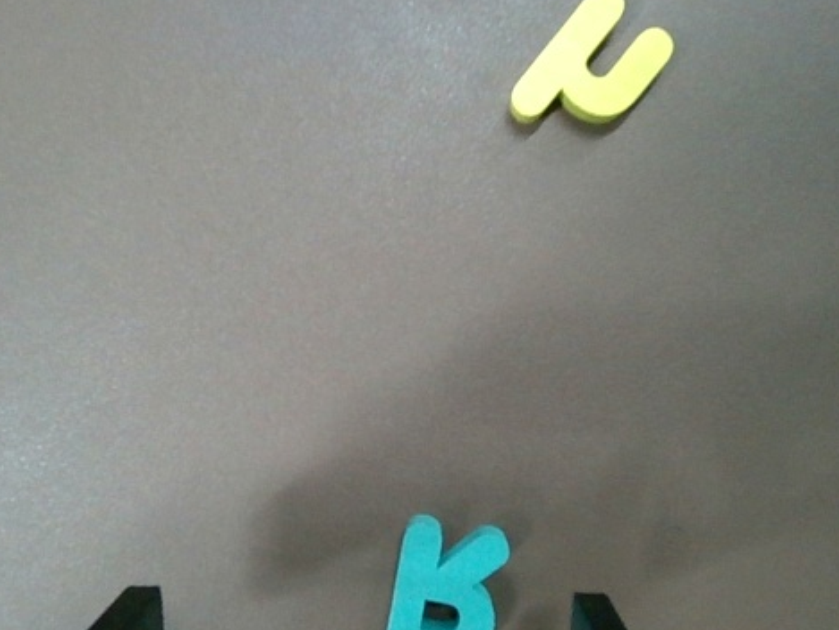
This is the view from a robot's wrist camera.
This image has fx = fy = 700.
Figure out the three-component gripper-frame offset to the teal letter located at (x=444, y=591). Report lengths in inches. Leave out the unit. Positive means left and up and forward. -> (-0.7, 0.4, 0.0)
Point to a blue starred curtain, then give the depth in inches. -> not visible
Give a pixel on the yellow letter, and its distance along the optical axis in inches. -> (x=564, y=65), 6.1 inches
